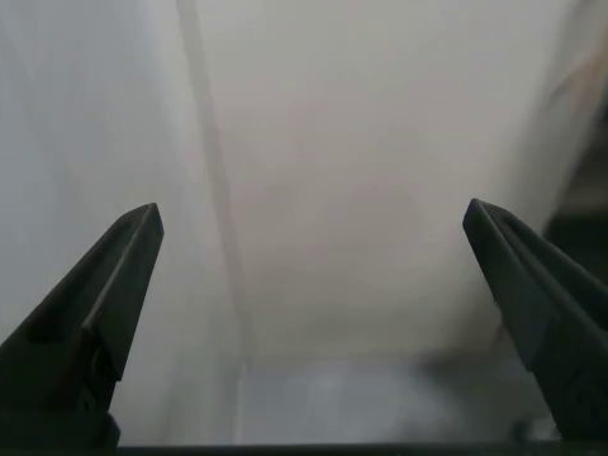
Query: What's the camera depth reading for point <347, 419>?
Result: ~70.4cm
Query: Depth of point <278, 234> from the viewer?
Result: ~49.5cm
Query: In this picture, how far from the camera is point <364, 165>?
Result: ~44.0cm
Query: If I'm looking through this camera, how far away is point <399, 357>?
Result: ~71.7cm
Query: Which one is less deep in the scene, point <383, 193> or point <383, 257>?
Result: Point <383, 193>
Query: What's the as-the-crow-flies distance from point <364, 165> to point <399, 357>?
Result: ~41.4cm
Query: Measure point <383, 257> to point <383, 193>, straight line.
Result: ~10.9cm
